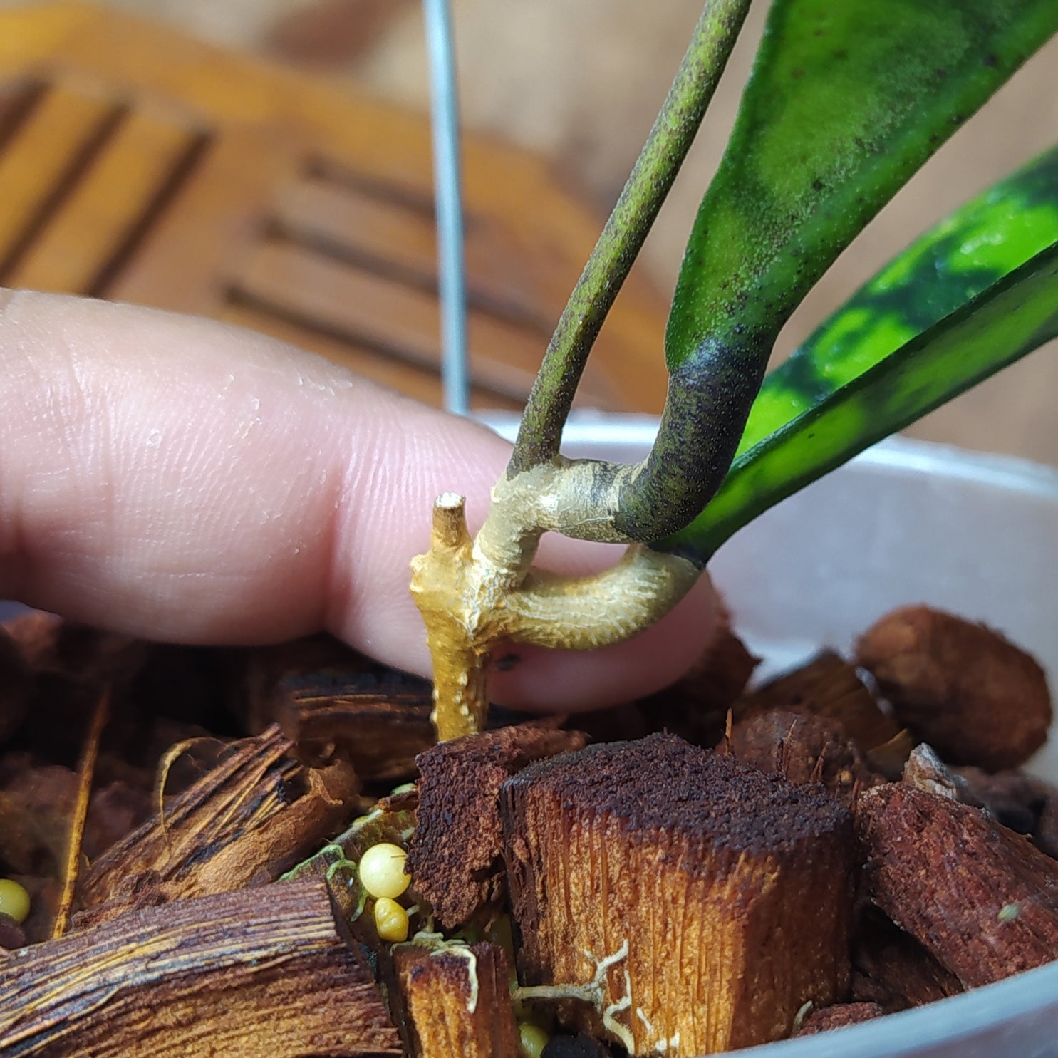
### The point at x=169, y=710 — depth?
10.5 cm

### please estimate depth for the brown bark chunk seen at x=224, y=829
9.0 cm

### what depth is the point at x=457, y=885 at
8.5 cm

### The point at x=965, y=828 — depth?
8.3 cm

### Work out how far the point at x=268, y=399 is from the camera's viewpoint.
10.0 cm

